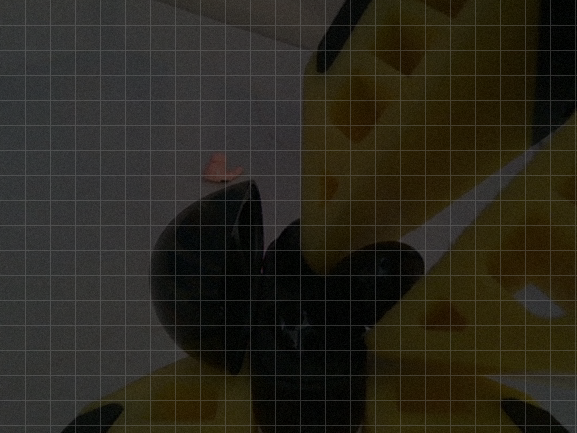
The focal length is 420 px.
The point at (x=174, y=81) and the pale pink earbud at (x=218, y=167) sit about 186 mm from each other.
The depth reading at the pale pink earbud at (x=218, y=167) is 309 mm.
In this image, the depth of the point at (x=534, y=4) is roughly 64 mm.
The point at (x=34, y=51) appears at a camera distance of 432 mm.
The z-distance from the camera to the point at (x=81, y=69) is 421 mm.
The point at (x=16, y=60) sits 405 mm from the camera.
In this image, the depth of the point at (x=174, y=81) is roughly 444 mm.
